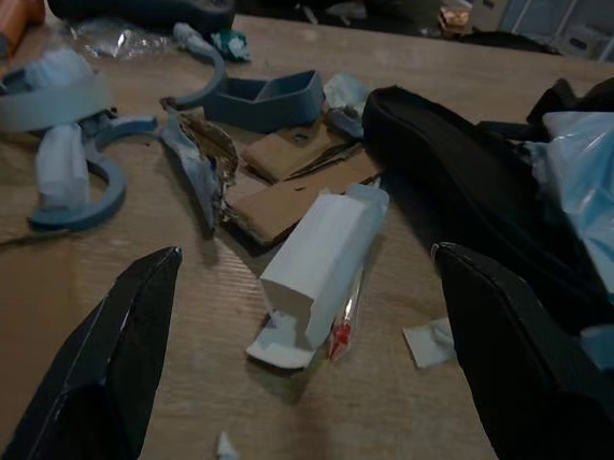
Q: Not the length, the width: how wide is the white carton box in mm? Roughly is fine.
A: 39
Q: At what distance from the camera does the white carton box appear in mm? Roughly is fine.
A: 223
